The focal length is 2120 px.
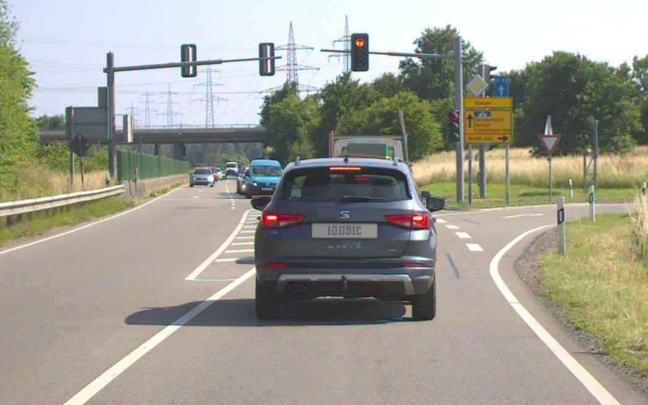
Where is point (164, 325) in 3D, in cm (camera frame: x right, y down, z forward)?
(-150, 115, 1999)

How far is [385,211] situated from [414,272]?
629 millimetres

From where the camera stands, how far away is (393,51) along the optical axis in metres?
78.2

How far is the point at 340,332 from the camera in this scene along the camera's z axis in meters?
19.2

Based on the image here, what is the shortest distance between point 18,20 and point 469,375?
45.3 metres

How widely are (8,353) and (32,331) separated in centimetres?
229

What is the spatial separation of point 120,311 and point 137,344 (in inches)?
161

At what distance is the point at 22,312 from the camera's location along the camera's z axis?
2162cm

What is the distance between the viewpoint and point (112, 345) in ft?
58.4

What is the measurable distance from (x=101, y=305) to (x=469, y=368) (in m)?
7.90

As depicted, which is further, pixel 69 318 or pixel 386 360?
pixel 69 318

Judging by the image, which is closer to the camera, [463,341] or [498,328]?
[463,341]

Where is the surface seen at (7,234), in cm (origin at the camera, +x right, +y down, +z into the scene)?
(-610, 61, 4102)

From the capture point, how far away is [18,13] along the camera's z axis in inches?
2263

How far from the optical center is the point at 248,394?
14.2 meters

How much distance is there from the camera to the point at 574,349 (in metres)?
17.5

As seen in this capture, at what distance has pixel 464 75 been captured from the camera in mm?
76145

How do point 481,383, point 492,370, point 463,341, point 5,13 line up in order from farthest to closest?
1. point 5,13
2. point 463,341
3. point 492,370
4. point 481,383

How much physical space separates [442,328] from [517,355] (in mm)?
2673

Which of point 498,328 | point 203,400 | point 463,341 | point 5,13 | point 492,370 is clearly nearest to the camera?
point 203,400

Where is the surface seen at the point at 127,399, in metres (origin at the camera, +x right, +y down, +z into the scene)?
(-1.26, 1.26, 13.64)

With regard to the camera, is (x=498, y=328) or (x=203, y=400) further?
(x=498, y=328)

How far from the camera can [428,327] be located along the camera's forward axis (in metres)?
19.9
